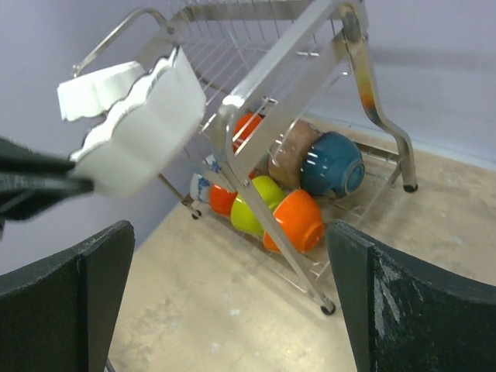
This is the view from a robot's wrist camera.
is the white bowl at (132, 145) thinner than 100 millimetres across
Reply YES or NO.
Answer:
YES.
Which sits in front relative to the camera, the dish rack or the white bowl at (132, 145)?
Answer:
The white bowl, it seems.
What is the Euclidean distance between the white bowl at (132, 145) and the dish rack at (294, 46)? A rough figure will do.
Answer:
About 154 millimetres, straight-line.
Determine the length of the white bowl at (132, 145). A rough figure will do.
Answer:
Around 102 millimetres long.
